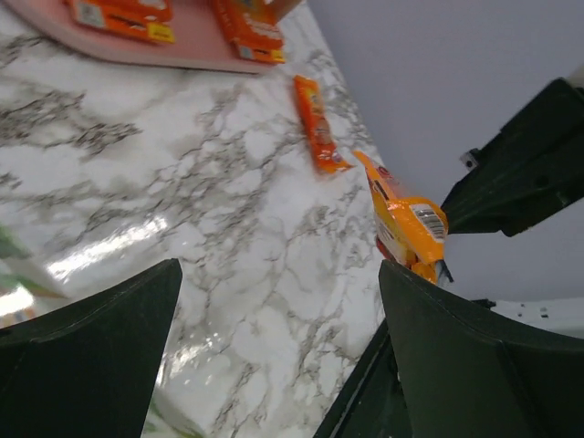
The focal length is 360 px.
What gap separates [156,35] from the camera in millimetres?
349

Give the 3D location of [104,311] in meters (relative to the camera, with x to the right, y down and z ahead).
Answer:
(-0.049, 0.023, 0.091)

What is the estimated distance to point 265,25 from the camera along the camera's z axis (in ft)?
1.641

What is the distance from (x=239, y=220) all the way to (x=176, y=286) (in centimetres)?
27.3

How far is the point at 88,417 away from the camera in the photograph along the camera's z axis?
0.277 feet

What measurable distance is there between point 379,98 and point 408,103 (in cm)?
6.7

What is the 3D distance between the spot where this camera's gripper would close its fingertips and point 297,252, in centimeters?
32.9

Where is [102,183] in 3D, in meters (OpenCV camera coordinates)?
(-0.167, -0.034, 0.310)

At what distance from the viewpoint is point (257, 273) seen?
41.3 centimetres

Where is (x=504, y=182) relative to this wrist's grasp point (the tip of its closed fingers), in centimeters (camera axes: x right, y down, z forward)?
(15.0, -4.6, 9.3)

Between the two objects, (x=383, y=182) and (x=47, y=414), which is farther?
(x=383, y=182)

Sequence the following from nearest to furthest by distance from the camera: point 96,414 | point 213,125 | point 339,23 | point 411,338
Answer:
1. point 96,414
2. point 411,338
3. point 213,125
4. point 339,23

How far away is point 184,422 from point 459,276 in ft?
2.478

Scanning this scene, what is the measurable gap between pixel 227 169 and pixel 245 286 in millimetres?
143

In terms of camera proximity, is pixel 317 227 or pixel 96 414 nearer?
pixel 96 414

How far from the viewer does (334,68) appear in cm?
76.9

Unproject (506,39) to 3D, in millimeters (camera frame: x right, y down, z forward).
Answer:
(395, -342, 657)

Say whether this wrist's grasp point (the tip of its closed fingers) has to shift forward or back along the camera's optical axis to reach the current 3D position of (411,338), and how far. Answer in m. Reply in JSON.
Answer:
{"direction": "back", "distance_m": 0.037}

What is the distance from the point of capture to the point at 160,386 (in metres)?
0.291

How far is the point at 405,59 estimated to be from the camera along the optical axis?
0.755 metres

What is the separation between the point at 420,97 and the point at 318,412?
652mm

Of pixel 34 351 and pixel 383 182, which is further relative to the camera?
pixel 383 182

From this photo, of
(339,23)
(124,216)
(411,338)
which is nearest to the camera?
(411,338)

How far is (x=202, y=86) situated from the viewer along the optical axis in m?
0.442

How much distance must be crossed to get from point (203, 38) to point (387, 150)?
52.7cm

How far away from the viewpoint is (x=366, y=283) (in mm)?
584

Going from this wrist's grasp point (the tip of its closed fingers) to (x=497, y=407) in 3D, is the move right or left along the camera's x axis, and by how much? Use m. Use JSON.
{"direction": "right", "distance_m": 0.044}
